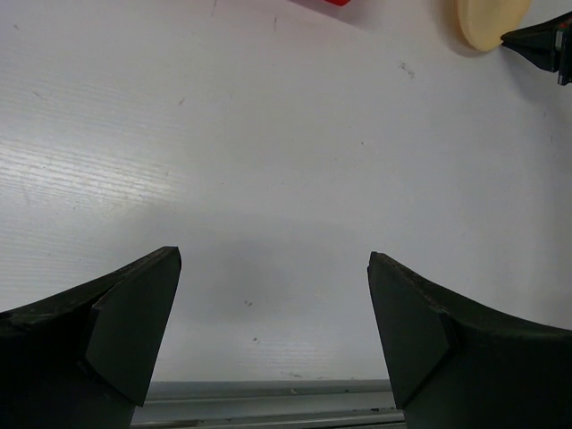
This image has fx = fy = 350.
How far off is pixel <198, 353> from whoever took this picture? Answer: Roughly 35.2 centimetres.
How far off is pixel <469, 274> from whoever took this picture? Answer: Roughly 48.0 centimetres.
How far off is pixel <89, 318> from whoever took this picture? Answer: Roughly 8.4 centimetres.
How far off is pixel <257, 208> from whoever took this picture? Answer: Roughly 36.8 centimetres.
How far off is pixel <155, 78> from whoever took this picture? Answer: Roughly 32.7 centimetres.
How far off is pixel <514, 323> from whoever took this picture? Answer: Roughly 7.2 centimetres.
